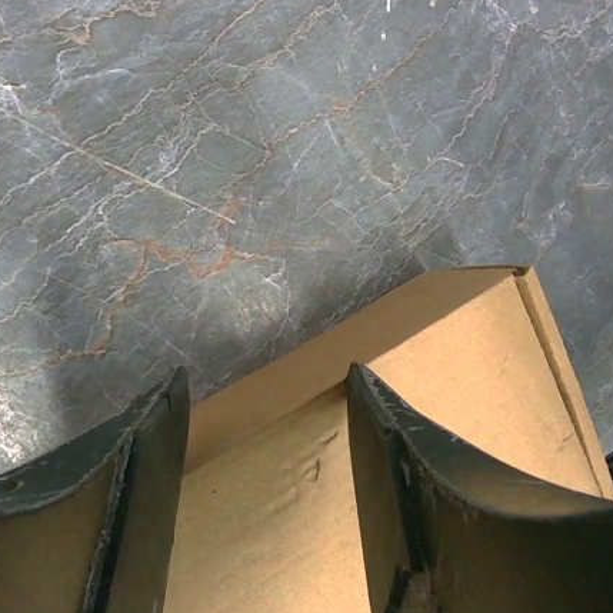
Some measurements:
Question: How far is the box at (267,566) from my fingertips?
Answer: approximately 4.8 cm

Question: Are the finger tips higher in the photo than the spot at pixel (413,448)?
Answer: yes

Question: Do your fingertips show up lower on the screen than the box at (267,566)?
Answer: no

